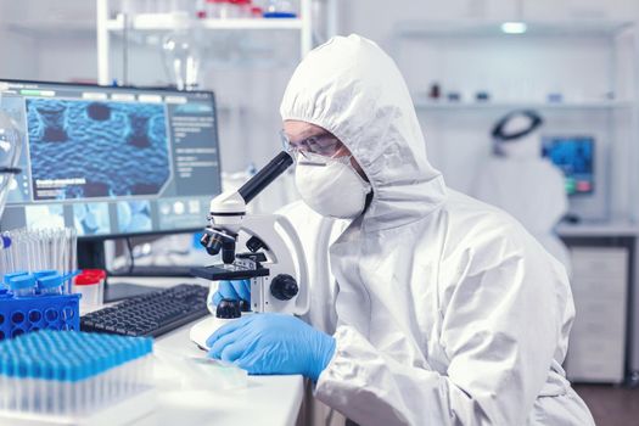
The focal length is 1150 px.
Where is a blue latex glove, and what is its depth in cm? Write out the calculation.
Pixel: (273, 346)
Edges: (208, 338), (334, 352)
Size in pixels = √((334 − 208)² + (352 − 338)²) = 127 px
Real size ≈ 20.0 cm
Depth = focal length × real size / size in pixels = 1150 × 20.0 / 127 = 181.1 cm
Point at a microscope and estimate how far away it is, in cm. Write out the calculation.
Pixel: (258, 258)
Edges: (248, 314), (275, 156)
Size in pixels = √((275 − 248)² + (314 − 156)²) = 160 px
Real size ≈ 28.0 cm
Depth = focal length × real size / size in pixels = 1150 × 28.0 / 160 = 201.2 cm
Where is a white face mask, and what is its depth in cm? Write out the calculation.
Pixel: (331, 186)
Edges: (296, 166), (364, 206)
Size in pixels = √((364 − 296)² + (206 − 166)²) = 79 px
Real size ≈ 14.2 cm
Depth = focal length × real size / size in pixels = 1150 × 14.2 / 79 = 206.7 cm
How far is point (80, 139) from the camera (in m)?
2.285
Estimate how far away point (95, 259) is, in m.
2.413
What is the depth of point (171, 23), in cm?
287.2
